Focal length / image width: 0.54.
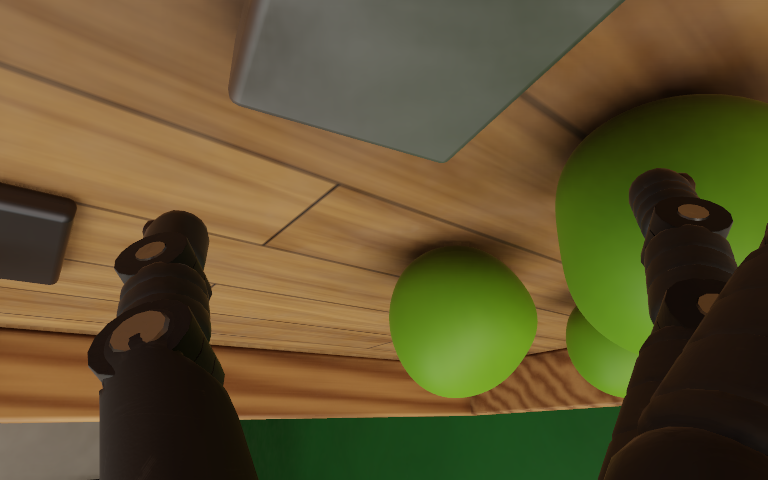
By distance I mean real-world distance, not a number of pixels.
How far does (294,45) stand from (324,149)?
0.108m

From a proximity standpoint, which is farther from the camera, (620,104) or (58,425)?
(58,425)

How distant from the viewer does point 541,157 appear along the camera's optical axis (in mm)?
258

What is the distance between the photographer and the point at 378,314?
59.0 centimetres

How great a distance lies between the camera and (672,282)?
0.292 ft

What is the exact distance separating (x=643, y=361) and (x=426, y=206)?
0.777ft

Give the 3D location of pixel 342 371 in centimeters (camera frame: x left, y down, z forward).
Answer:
(8.5, 26.8, 87.0)

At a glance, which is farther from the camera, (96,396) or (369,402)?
(369,402)

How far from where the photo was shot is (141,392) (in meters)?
0.077

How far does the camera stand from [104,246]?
13.86 inches

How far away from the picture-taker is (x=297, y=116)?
0.541 feet

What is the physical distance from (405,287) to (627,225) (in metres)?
0.198

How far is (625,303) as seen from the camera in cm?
18.9

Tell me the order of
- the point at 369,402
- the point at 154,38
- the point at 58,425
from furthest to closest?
the point at 58,425 → the point at 369,402 → the point at 154,38

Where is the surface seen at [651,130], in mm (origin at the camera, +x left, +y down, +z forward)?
(-119, -49, 190)

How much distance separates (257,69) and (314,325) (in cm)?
53.1

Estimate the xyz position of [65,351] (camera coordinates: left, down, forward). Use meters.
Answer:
(0.452, 0.158, 0.606)

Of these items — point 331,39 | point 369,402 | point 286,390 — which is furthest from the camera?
point 369,402

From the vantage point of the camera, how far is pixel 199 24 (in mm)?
166

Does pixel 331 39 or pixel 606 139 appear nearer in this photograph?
pixel 331 39

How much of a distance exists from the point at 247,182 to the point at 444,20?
17.9cm

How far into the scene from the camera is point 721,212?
10.3 centimetres

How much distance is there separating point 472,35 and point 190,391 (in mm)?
124
